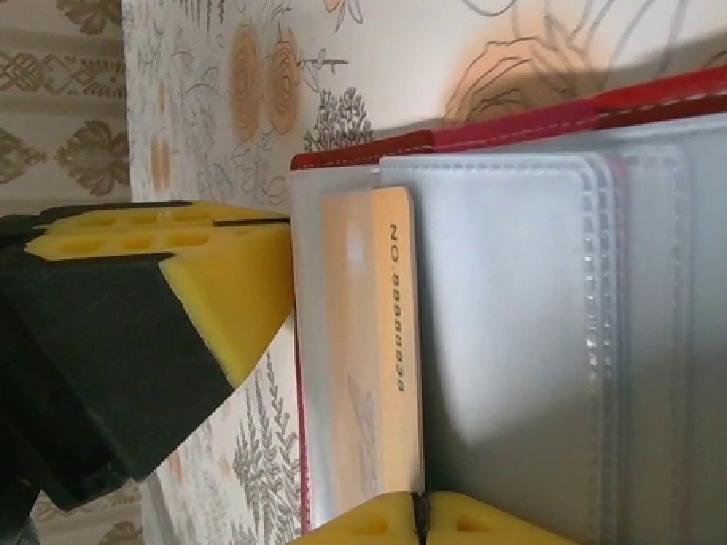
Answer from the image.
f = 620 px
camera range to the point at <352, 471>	13.0 cm.
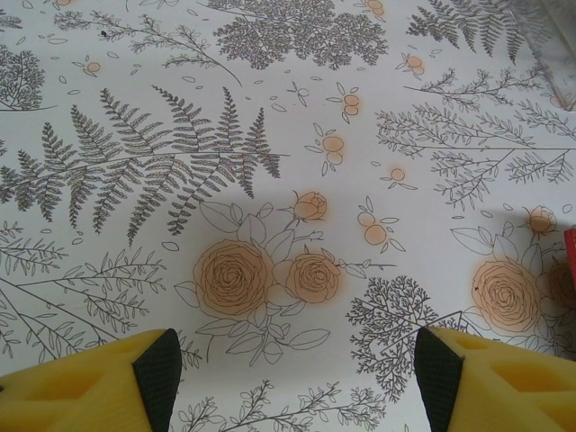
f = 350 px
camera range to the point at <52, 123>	20.0 cm.
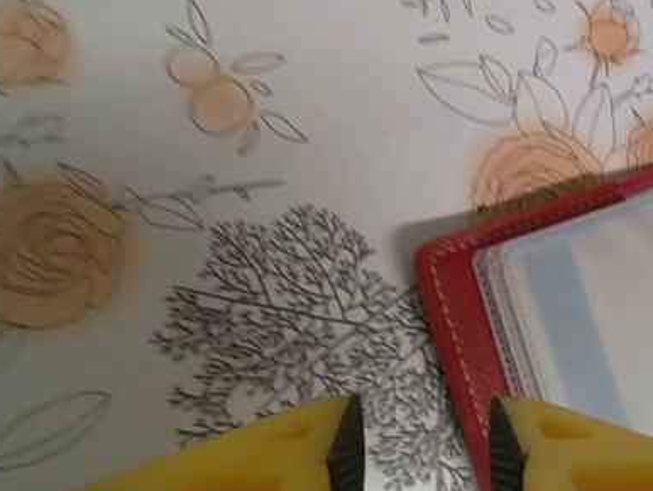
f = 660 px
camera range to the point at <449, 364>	13.6 cm.
